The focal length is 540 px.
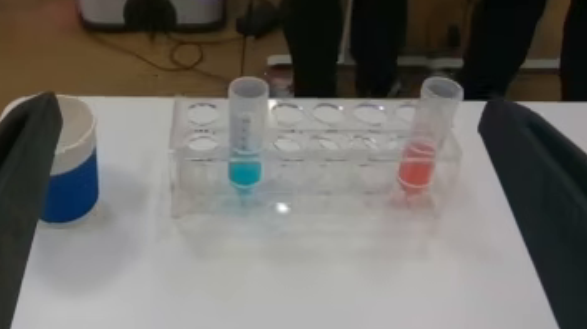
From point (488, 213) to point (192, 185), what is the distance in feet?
0.858

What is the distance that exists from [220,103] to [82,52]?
1652 millimetres

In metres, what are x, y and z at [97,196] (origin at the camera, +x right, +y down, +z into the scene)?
(-0.169, 0.028, 0.449)

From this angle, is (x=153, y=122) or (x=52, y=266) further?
(x=153, y=122)

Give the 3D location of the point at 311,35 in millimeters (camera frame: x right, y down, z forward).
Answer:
(44, -332, 1379)

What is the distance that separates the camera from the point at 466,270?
45.1 centimetres

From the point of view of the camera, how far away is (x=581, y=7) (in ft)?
4.104

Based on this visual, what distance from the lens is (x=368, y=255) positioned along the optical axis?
451mm

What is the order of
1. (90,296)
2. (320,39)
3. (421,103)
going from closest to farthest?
(90,296) < (421,103) < (320,39)

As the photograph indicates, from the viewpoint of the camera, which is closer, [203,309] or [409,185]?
[203,309]

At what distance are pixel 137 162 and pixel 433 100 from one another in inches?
10.67

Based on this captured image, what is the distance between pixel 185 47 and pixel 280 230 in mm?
1655

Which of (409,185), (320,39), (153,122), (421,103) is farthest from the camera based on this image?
(320,39)

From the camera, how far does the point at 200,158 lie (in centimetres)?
44.2

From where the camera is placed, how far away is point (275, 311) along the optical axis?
1.324 ft

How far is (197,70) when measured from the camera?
6.159ft

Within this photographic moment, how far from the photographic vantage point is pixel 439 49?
2138mm

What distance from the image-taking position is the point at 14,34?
196.1cm

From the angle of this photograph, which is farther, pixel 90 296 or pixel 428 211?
pixel 428 211

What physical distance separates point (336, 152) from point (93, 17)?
5.954ft

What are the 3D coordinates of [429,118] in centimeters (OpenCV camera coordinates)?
(10.3, -3.6, 42.6)

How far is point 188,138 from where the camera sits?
1.447 feet

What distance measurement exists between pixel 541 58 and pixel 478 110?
1.738 m
